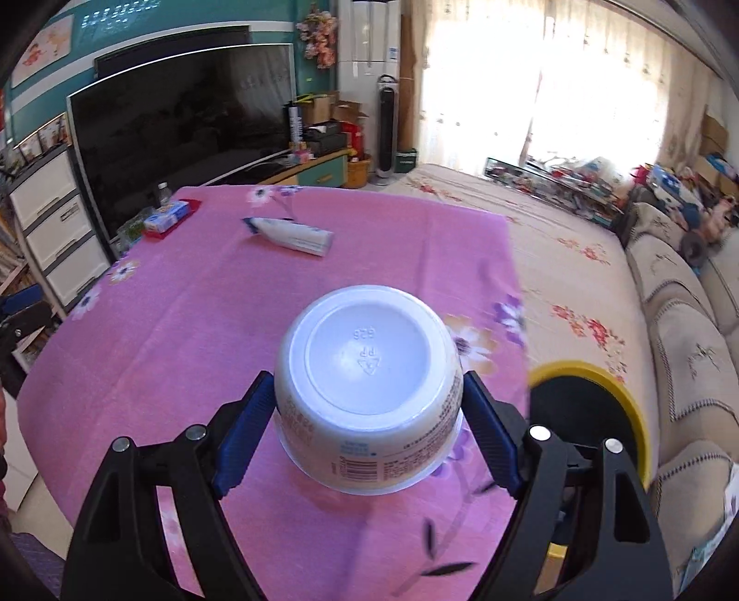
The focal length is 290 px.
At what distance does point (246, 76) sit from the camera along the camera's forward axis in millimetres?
1211

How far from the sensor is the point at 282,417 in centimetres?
10.0

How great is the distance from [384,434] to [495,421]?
37mm

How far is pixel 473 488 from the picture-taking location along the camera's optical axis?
155mm

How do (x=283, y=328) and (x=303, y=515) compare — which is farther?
(x=283, y=328)

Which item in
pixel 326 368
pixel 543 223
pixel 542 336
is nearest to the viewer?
pixel 326 368

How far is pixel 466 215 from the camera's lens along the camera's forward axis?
373 millimetres

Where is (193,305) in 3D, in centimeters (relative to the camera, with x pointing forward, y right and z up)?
(27.5, -19.3, -0.3)

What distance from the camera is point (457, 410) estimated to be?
0.327 feet

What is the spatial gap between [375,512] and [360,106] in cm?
246.5

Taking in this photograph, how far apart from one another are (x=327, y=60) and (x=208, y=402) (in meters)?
2.498

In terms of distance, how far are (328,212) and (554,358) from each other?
2.914ft

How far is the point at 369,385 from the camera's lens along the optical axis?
92 mm

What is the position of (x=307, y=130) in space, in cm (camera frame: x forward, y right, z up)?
(170.4, -41.4, 121.1)

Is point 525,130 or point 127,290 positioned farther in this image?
point 525,130

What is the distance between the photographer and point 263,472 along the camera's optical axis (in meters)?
0.163

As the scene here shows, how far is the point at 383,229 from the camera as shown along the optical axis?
365 mm

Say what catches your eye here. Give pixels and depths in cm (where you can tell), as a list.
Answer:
- yellow-rimmed bin [632, 407]
- white plastic cup [369, 383]: 9.2 cm
